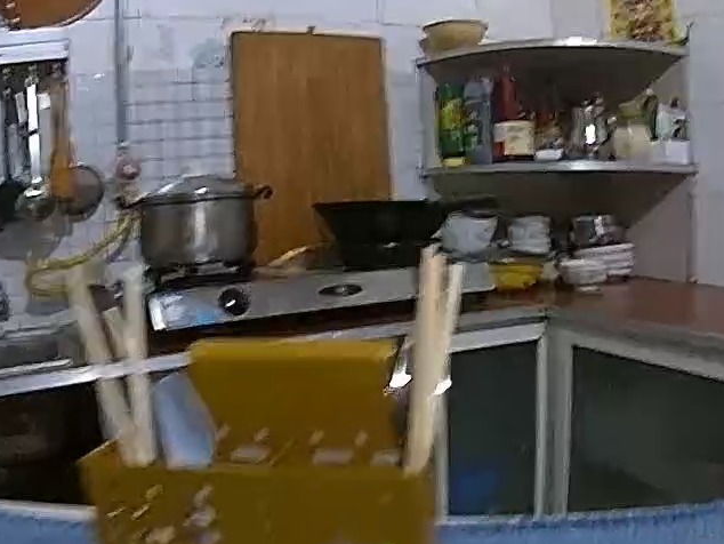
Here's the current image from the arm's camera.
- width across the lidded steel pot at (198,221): 23cm
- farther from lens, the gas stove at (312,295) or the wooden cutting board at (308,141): The wooden cutting board
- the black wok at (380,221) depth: 147cm
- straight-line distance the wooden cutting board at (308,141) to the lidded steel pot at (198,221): 57cm
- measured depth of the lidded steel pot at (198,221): 128cm
